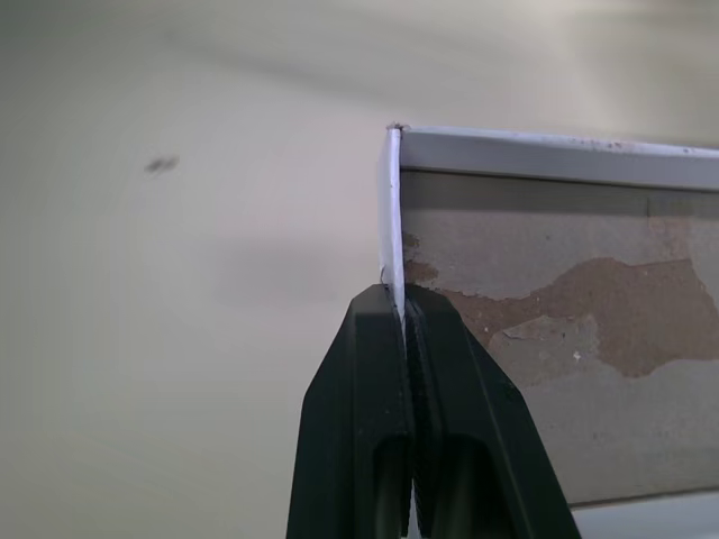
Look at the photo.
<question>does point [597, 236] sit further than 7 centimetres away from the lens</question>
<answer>yes</answer>
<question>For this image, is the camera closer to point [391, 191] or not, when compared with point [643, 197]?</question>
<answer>yes</answer>
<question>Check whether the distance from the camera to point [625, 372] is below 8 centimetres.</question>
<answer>no</answer>
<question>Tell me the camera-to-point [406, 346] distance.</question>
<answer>around 7.4 centimetres</answer>
